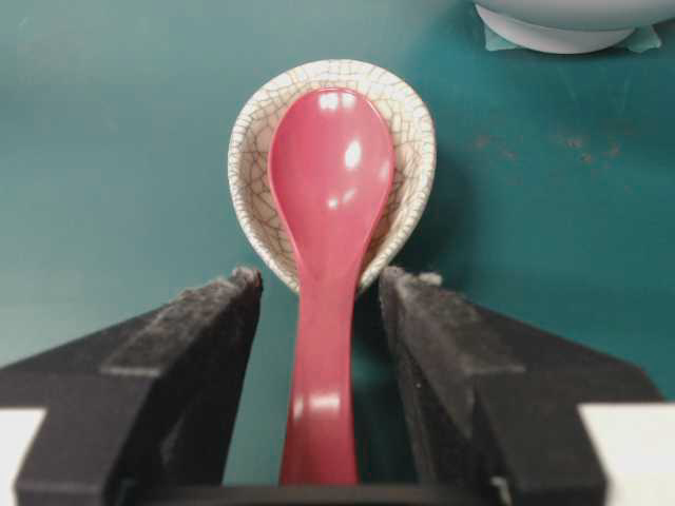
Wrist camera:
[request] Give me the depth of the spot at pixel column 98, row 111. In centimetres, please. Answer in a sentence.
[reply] It's roughly 26.1 cm from the lens.
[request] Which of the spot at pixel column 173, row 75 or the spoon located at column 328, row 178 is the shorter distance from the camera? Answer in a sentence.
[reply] Pretty sure it's the spoon located at column 328, row 178.
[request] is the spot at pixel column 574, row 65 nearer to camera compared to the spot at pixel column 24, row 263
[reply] no
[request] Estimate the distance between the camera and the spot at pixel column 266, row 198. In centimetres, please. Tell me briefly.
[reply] 21.2 cm, roughly.
